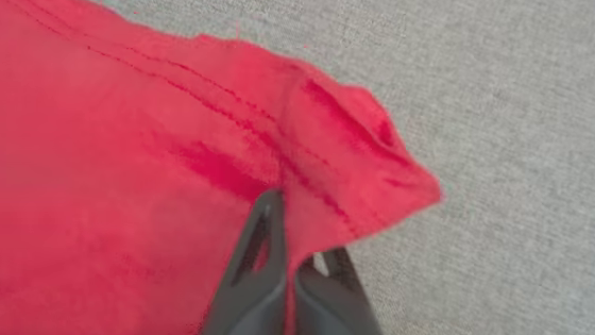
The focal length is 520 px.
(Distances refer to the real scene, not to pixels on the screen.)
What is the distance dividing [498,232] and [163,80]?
0.462 ft

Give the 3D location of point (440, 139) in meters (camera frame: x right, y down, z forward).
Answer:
(0.056, -0.011, 0.210)

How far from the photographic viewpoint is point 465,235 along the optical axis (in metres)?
0.204

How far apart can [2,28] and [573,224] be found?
237mm

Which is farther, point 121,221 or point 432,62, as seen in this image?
point 432,62

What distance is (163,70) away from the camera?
19.6cm

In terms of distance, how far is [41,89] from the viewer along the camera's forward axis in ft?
0.632

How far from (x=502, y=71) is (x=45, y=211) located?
187 millimetres

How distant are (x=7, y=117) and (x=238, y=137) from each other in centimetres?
8.8

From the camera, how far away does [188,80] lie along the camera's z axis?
195 mm

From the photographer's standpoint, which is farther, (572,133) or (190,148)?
(572,133)

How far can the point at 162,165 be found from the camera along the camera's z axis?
19.0 centimetres

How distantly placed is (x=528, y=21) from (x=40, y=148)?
0.205 m

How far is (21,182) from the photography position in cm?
18.4

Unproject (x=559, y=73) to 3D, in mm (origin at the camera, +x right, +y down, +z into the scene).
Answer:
(109, -39, 222)

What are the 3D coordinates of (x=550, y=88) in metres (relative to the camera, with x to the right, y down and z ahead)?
(0.104, -0.032, 0.220)

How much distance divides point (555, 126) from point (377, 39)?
0.080 m

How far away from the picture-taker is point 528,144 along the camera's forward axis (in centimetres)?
21.3

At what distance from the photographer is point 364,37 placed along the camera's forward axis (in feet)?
0.709

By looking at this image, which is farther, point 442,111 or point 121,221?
point 442,111

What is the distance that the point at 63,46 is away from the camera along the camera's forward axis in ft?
0.648
